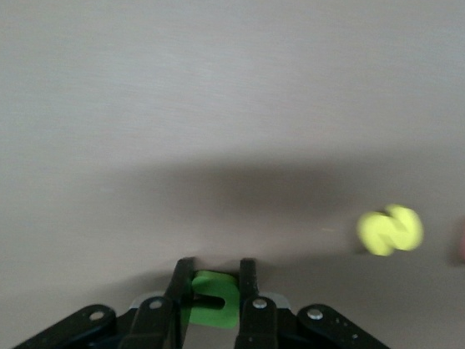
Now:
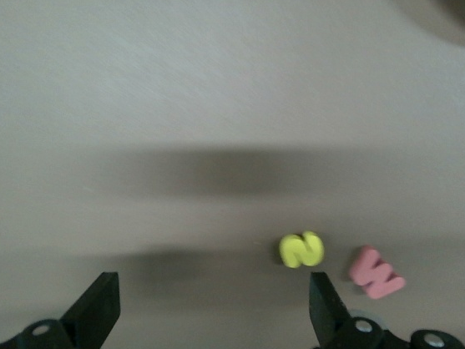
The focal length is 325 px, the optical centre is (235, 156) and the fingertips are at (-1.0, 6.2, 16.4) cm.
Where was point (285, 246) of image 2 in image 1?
[366, 228]
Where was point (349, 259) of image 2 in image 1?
[456, 234]
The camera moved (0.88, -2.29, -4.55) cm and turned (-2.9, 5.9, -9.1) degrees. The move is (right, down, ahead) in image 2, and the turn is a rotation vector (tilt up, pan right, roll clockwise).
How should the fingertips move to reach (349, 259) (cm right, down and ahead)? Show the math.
Same point in image 1: (456, 234)
Lens distortion: small
Corrected for the turn = (456, 234) rotated by (2.9, -5.9, 9.1) degrees = (395, 242)
Disparity in x = 395 - 349 = 46 px
Pixels from centre = 395 - 235 = 160 px
Depth = (focal length · move right - pixels from centre · move ahead) / disparity = (325 · 0.88 - 160 · (-4.55)) / 46 = (286 - (-728)) / 46 = 1014 / 46 = 22.0 cm
Right of the camera = (x - centre x) · depth / focal length = (349 - 235) · 22.0 / 325 = 7.7 cm
Down from the camera = (y - centre y) · depth / focal length = (259 - 156) · 22.0 / 325 = 7.0 cm
From the fingertips = (right, down, depth) - fingertips = (7.7, 7.0, 22.0) - (-1.0, 6.2, 16.4) = (8.7, 0.8, 5.6) cm
If I closed now, would that point be between the fingertips? no
